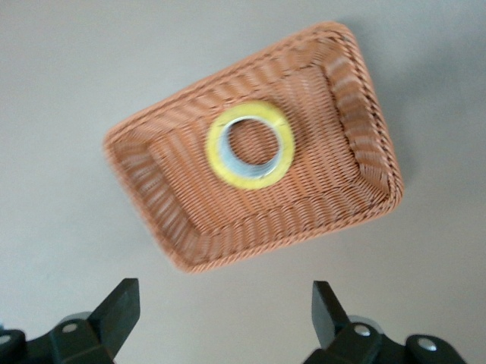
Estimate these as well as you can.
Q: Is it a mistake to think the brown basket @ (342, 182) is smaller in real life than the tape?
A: yes
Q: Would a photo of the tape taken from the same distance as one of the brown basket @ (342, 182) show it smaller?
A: yes
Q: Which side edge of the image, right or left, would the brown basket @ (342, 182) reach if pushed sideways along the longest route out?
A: left
